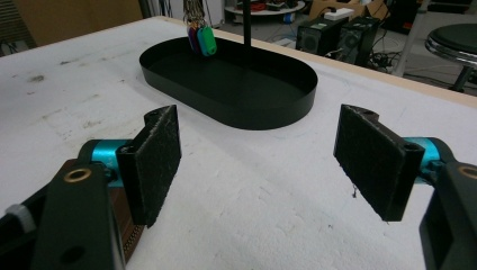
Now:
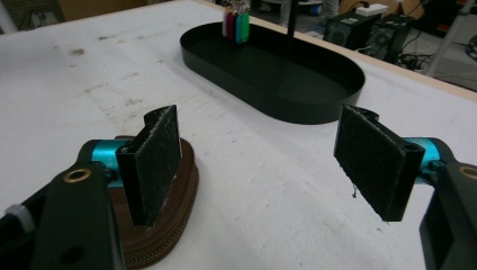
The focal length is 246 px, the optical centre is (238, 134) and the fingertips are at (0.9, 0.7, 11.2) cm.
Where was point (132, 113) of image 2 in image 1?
[89, 135]
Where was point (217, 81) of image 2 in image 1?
[178, 96]
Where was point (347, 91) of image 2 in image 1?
[303, 93]
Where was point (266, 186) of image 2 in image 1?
[220, 195]
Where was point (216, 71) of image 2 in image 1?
[174, 86]
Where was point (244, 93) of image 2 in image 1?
[204, 105]
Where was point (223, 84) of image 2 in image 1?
[183, 99]
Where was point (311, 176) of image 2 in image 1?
[266, 180]
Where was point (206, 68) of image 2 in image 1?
[166, 83]
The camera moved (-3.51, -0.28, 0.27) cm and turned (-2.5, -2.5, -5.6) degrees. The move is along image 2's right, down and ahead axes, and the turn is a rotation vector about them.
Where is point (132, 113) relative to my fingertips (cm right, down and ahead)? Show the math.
Same point in image 1: (89, 135)
Lens distortion: small
Without the rotation = (89, 135) rotated by (2.5, 2.5, 5.6) degrees = (104, 111)
Shift in x = 104 - 132 = -28 px
Pixels from centre = 104 - 238 = -134 px
Depth = (focal length × move right - pixels from centre × move ahead) / shift = (246 × (-3.51) - (-134) × 0.27) / (-28) = (-863.46 - (-36.18)) / (-28) = -827.28 / (-28) = 29.5 cm
Right of the camera = (x - centre x) × depth / focal length = (132 - 238) × 29.5 / 246 = -12.7 cm
Down from the camera = (y - centre y) × depth / focal length = (113 - 134) × 29.5 / 246 = -2.5 cm
Offset = (right, down, depth) - fingertips = (-12.7, -2.5, 29.5) - (0.9, 0.7, 11.2) = (-13.6, -3.2, 18.3) cm
Between the fingers? no
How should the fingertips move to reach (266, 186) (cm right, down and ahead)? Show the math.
Same point in image 1: (220, 195)
Lens distortion: small
Without the rotation = (220, 195) rotated by (2.5, 2.5, 5.6) degrees = (226, 182)
Shift in x = 226 - 266 = -40 px
Pixels from centre = 226 - 238 = -12 px
Depth = (focal length × move right - pixels from centre × move ahead) / shift = (246 × (-3.51) - (-12) × 0.27) / (-40) = (-863.46 - (-3.24)) / (-40) = -860.22 / (-40) = 21.5 cm
Right of the camera = (x - centre x) × depth / focal length = (266 - 238) × 21.5 / 246 = 2.4 cm
Down from the camera = (y - centre y) × depth / focal length = (186 - 134) × 21.5 / 246 = 4.5 cm
Offset = (right, down, depth) - fingertips = (2.4, 4.5, 21.5) - (0.9, 0.7, 11.2) = (1.5, 3.8, 10.3) cm
Between the fingers? no
